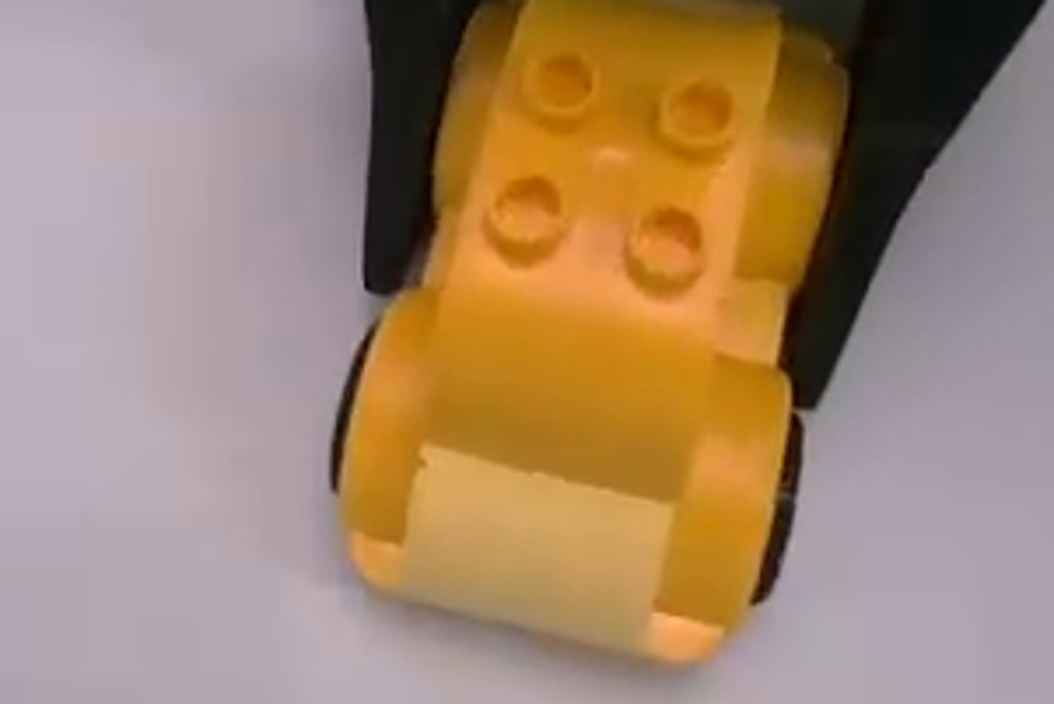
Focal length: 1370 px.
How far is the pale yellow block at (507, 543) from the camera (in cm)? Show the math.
Actual size ≈ 3.3 cm
Edges: (412, 520), (661, 581)
Size in the image = √((661 - 412)² + (581 - 520)²) = 256 px
Depth = focal length · actual size / size in the image = 1370 · 3.3 / 256 = 17.7 cm
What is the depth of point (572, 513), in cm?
17.3
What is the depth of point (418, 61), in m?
0.190
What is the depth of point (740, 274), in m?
0.182
